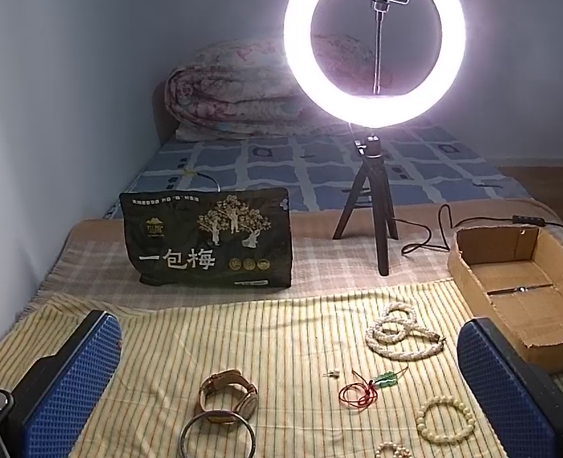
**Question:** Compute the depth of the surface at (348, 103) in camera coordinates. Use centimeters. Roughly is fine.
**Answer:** 54 centimeters

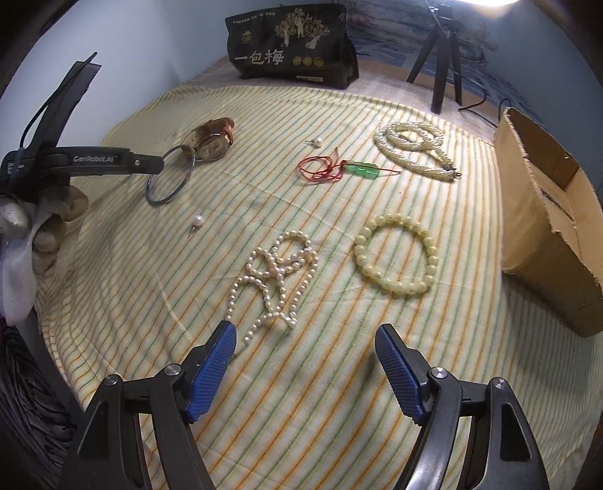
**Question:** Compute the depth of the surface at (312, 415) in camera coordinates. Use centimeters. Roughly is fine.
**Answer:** 11 centimeters

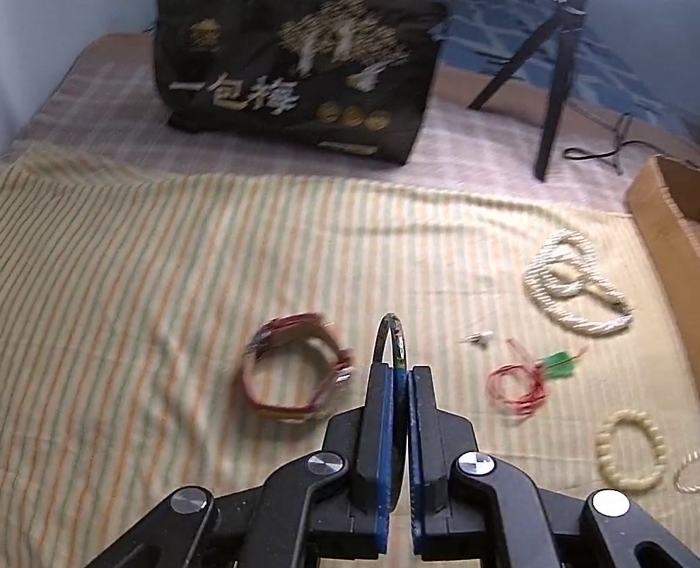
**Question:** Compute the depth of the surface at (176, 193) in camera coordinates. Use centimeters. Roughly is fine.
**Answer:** 31 centimeters

